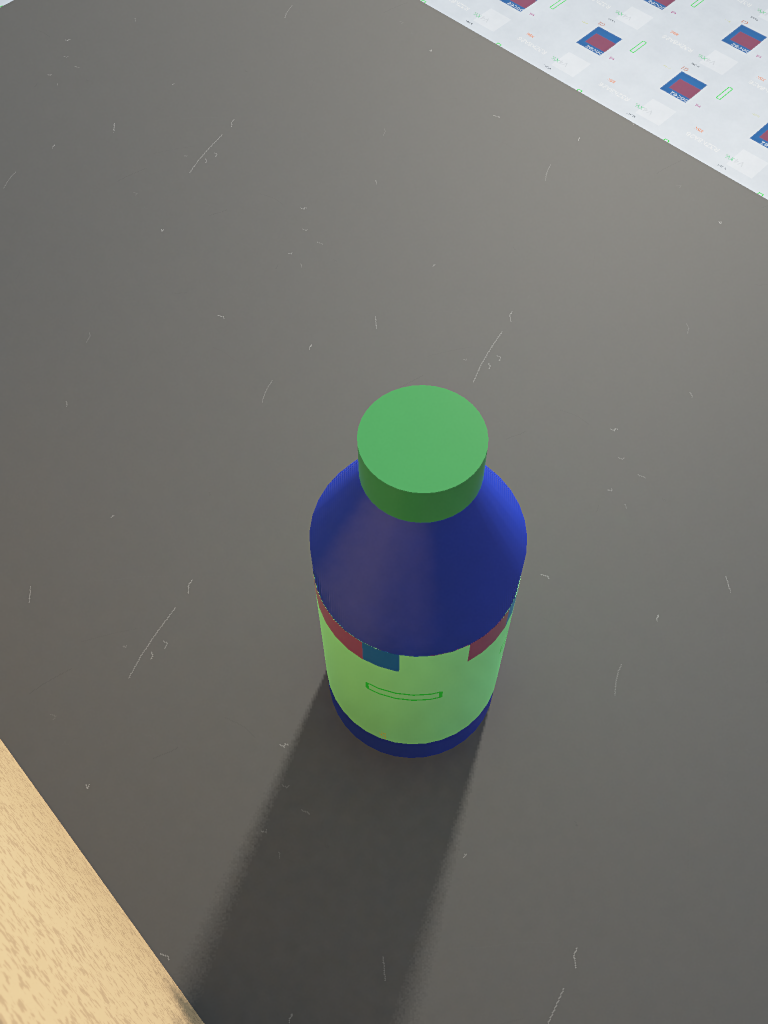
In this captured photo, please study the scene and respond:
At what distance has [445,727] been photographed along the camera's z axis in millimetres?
324

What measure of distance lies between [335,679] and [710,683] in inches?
5.30

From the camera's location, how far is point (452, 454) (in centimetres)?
23.2

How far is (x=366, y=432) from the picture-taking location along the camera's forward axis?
0.236 metres

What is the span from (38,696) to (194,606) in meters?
0.062

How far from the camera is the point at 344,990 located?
0.310 m

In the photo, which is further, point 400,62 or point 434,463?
point 400,62

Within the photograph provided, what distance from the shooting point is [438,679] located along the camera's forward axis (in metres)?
0.286

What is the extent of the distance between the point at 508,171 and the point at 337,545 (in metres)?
0.298

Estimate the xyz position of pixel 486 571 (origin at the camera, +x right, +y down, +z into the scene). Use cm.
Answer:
(2.6, 1.5, 25.6)

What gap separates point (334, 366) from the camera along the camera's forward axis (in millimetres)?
432

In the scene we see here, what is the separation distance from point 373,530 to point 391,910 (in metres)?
0.141

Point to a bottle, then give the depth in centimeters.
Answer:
(416, 574), 24.9 centimeters

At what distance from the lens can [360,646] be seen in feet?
0.906

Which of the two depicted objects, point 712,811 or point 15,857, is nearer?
point 15,857

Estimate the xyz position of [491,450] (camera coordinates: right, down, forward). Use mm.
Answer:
(43, -24, 410)

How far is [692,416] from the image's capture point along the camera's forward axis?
41.8 centimetres
